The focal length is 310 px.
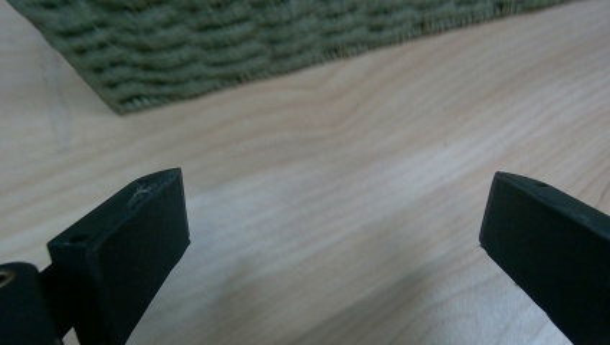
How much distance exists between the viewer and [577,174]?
129 mm

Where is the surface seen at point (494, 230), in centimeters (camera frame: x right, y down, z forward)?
(5.3, 1.6, 8.6)

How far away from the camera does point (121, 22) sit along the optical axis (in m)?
0.113

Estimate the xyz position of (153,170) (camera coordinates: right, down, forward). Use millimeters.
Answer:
(-65, -1, 134)

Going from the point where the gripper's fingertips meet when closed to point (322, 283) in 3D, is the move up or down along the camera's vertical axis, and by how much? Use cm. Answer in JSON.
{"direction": "down", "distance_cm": 3.3}

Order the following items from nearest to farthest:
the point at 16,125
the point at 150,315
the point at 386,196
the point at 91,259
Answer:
the point at 91,259 < the point at 150,315 < the point at 386,196 < the point at 16,125

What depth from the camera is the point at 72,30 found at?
0.110m

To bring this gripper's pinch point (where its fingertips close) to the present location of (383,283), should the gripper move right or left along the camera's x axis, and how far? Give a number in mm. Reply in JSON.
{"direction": "right", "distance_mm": 17}

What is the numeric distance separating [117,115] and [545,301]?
0.571 ft

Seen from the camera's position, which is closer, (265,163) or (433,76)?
(265,163)

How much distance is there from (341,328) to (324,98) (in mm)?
100

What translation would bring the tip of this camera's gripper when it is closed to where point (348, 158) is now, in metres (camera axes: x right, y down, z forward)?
(0.009, -0.012, 0.022)

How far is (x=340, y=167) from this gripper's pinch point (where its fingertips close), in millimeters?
22

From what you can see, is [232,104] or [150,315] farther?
[232,104]

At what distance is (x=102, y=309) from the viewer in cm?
5.8

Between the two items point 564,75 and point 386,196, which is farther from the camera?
point 564,75

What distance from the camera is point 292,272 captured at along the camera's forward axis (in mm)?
112

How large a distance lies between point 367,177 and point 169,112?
0.098m

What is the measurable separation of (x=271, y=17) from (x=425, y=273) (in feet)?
0.387

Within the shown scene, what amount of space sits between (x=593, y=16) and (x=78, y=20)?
0.255 meters

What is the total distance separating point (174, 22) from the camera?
11.9 centimetres

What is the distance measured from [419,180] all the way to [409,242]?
0.090ft

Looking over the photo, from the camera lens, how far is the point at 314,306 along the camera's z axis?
10.7cm

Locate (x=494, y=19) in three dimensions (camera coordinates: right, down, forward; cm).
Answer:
(11.0, -8.8, 17.7)

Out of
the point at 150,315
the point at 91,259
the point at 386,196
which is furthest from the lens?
the point at 386,196

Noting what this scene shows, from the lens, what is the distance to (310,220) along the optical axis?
12.1 cm

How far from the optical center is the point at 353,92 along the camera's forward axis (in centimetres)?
15.3
